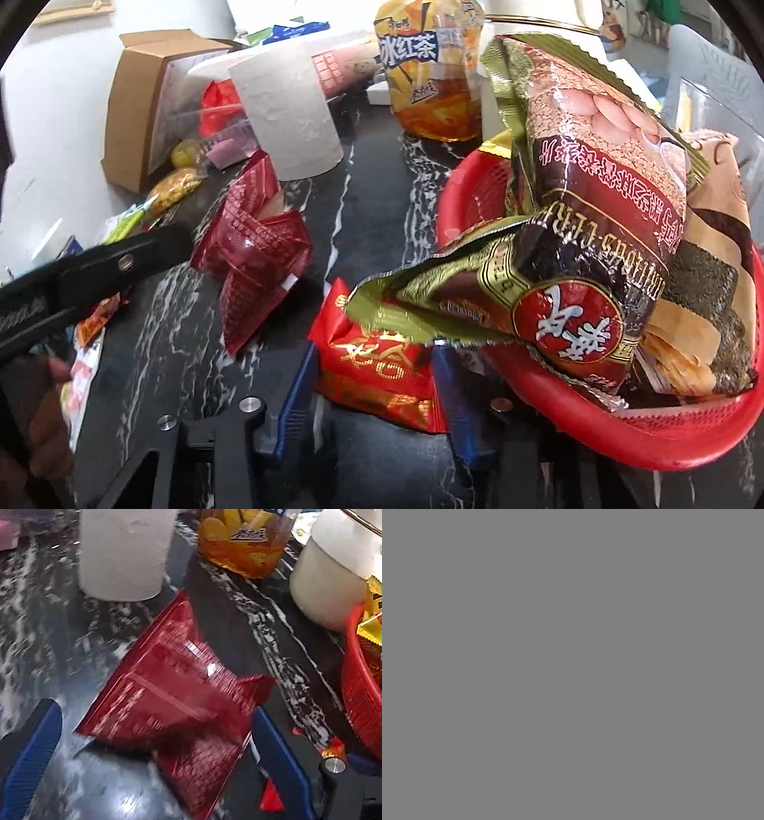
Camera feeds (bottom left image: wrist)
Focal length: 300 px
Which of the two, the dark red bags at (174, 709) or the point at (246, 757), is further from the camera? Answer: the point at (246, 757)
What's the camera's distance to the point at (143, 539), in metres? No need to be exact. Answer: ~0.20 m
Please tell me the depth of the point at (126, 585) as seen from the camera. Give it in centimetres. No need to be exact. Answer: ~23 cm
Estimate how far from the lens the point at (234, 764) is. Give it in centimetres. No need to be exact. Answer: ~15 cm
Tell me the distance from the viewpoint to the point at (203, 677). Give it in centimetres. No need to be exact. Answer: ~14 cm
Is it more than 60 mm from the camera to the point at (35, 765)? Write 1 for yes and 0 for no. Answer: 1
